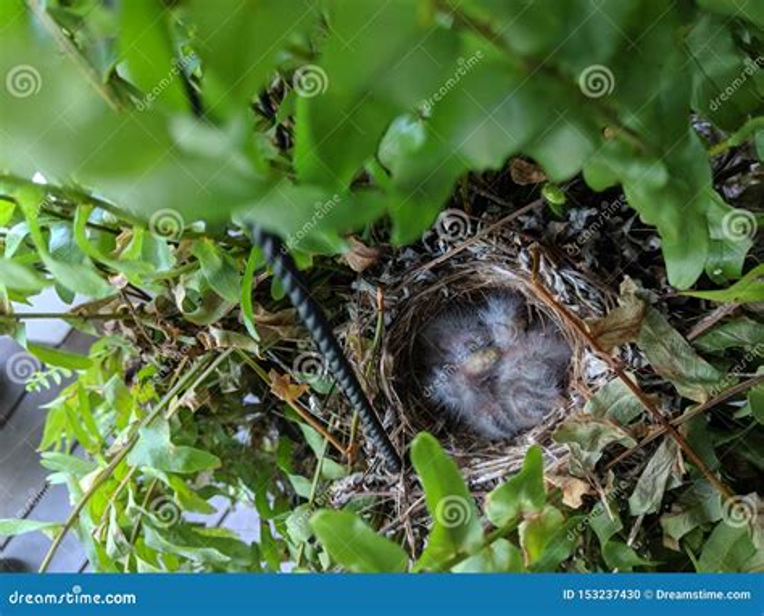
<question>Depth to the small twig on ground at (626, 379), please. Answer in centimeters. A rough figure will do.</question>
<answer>roughly 43 cm</answer>
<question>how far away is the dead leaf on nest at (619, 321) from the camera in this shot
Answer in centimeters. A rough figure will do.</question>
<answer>roughly 43 cm</answer>
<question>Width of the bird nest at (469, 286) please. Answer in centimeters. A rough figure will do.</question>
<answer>roughly 9 cm</answer>
